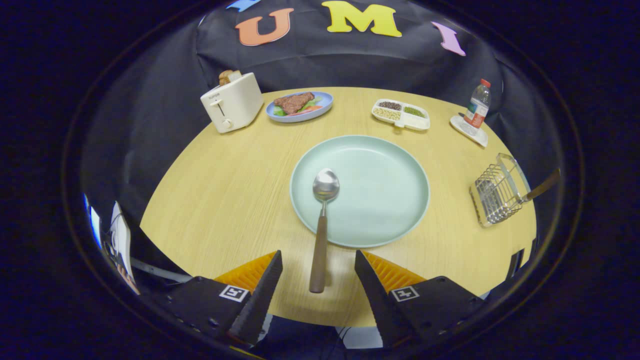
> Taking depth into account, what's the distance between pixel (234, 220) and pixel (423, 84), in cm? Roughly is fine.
103 cm.
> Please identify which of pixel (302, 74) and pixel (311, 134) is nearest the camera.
Pixel (311, 134).
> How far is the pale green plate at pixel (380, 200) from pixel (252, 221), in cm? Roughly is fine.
19 cm.
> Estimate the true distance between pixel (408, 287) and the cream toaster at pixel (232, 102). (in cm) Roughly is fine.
53 cm.
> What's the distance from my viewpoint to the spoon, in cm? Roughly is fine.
18 cm.
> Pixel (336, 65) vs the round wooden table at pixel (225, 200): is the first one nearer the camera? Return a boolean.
False
